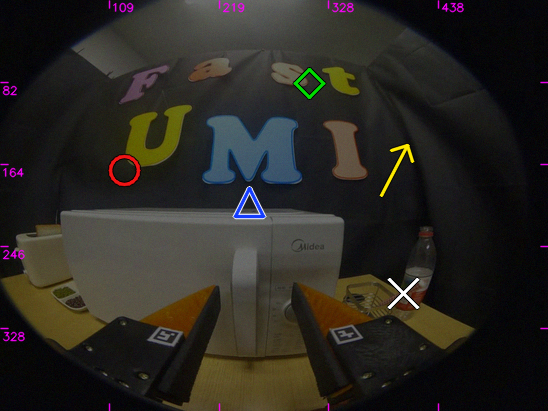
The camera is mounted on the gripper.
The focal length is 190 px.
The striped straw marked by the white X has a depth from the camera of 19.2cm.
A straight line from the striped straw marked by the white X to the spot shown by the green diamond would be 97.3cm long.
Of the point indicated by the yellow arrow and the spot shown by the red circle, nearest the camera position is the spot shown by the red circle.
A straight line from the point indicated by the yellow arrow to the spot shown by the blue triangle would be 80.4cm long.
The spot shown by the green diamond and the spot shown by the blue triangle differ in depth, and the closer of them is the spot shown by the blue triangle.
